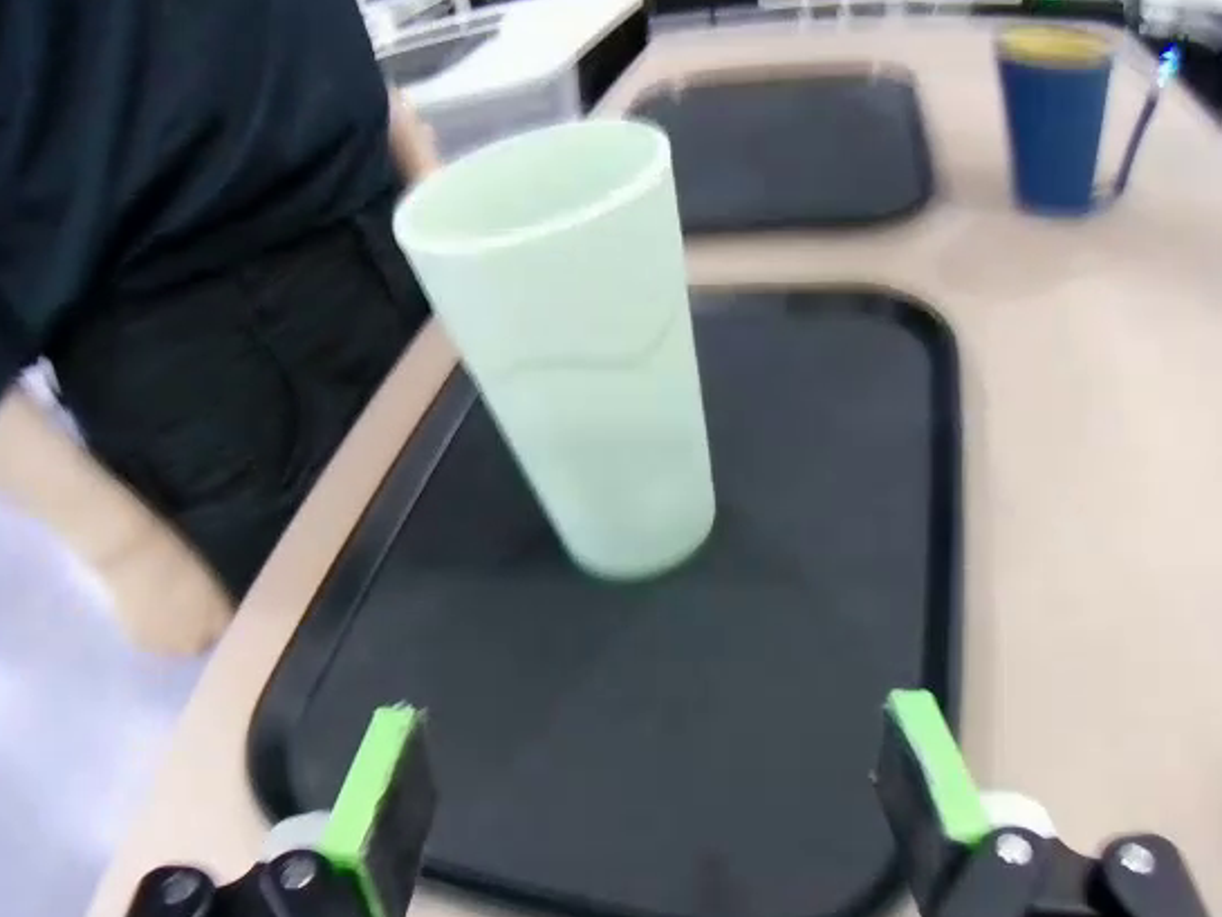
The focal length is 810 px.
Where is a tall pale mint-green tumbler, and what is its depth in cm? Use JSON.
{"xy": [539, 241], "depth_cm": 20.6}
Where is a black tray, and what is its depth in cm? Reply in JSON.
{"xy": [653, 749], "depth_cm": 26.8}
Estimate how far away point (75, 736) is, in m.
1.398
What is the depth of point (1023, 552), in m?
0.294
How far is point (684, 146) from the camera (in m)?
0.633
